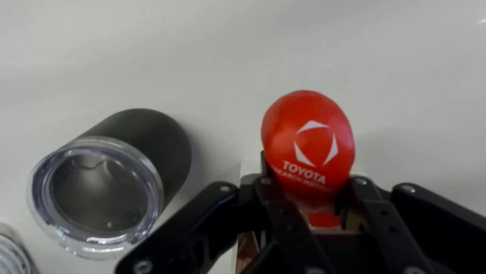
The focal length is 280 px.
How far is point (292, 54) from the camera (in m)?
0.26
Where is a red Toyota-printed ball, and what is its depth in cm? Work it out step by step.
Pixel: (308, 131)
Edge pixels: (280, 98), (338, 190)
Size in pixels = √((338 − 280)² + (190 − 98)²) = 109 px
True size ≈ 5.4 cm
Depth = focal length × true size / size in pixels = 280 × 5.4 / 109 = 13.9 cm
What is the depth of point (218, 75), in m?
0.27
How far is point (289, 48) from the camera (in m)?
0.26
